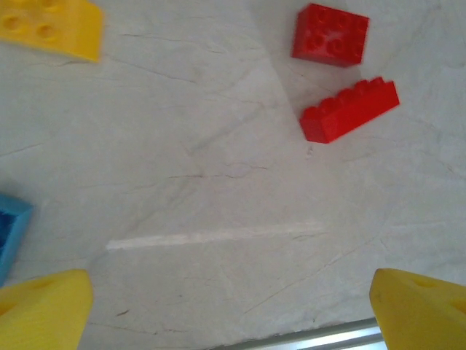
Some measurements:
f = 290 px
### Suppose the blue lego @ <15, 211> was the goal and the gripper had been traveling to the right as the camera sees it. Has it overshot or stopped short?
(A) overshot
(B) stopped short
A

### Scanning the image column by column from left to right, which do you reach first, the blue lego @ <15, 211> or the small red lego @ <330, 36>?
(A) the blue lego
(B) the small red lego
A

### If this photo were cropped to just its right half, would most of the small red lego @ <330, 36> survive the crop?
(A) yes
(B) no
A

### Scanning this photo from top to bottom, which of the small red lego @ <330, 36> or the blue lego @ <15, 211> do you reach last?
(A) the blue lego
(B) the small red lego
A

